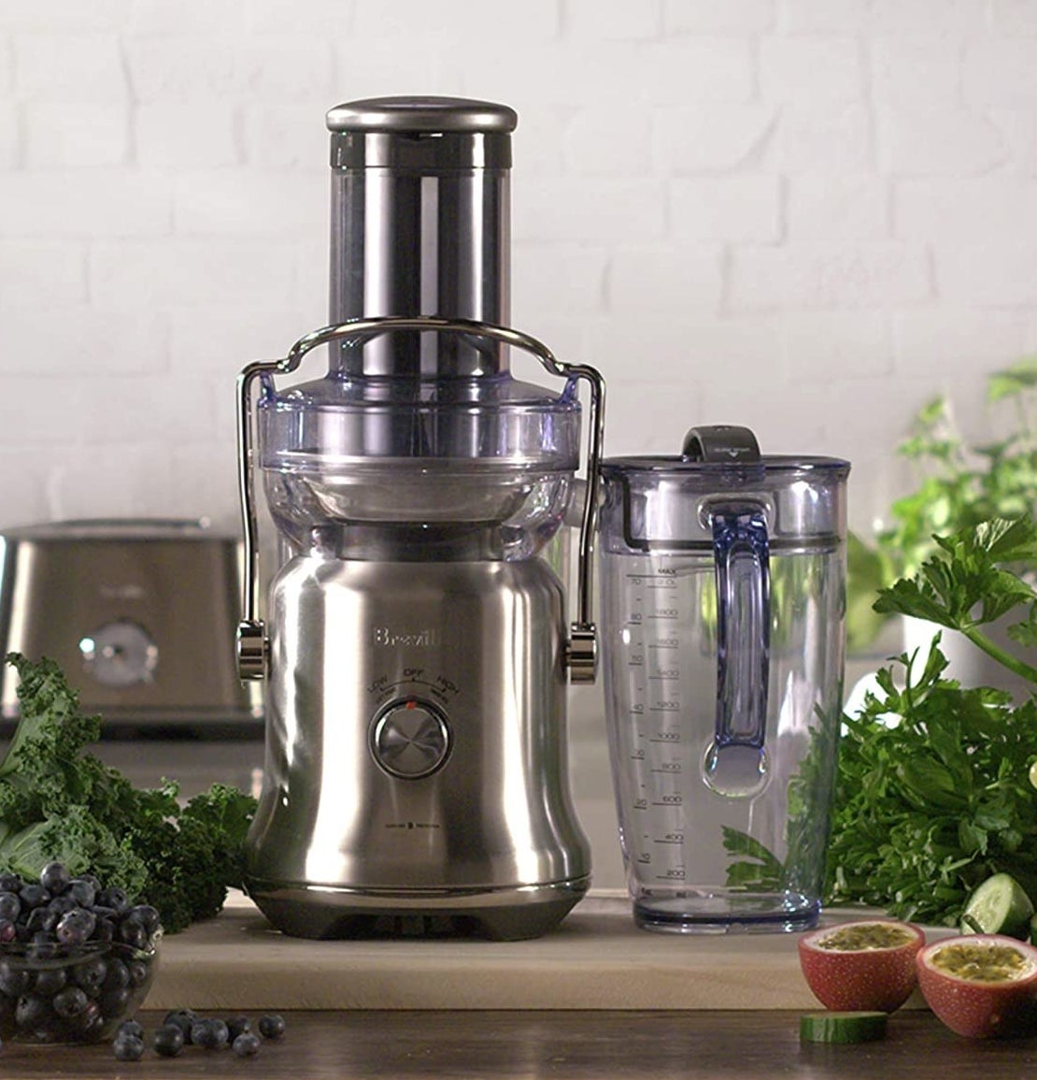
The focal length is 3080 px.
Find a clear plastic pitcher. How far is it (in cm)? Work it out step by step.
Location: (725, 677)
Edge pixels: (725, 426), (725, 928)
Span in the image = 928 - 426 = 502 px
Real span: about 26.8 cm
Depth = focal length * real span / span in the image = 3080 * 26.8 / 502 = 164.4 cm
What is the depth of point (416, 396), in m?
1.639
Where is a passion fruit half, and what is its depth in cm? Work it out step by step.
Location: (862, 963)
Edge pixels: (802, 970), (914, 959)
Span in the image = sqrt((914 - 802)^2 + (970 - 959)^2) = 113 px
Real span: about 5.6 cm
Depth = focal length * real span / span in the image = 3080 * 5.6 / 113 = 152.6 cm
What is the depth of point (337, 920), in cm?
163.9
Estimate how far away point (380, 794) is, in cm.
162.7
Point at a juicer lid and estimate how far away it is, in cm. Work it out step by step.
Location: (422, 115)
Edge pixels: (327, 115), (517, 115)
Span in the image = 517 - 327 = 190 px
Real span: about 10.2 cm
Depth = focal length * real span / span in the image = 3080 * 10.2 / 190 = 165.3 cm
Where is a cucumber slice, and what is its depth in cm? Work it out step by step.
Location: (843, 1027)
Edge pixels: (800, 1029), (885, 1025)
Span in the image = sqrt((885 - 800)^2 + (1029 - 1025)^2) = 85 px
Real span: about 4.2 cm
Depth = focal length * real span / span in the image = 3080 * 4.2 / 85 = 152.2 cm
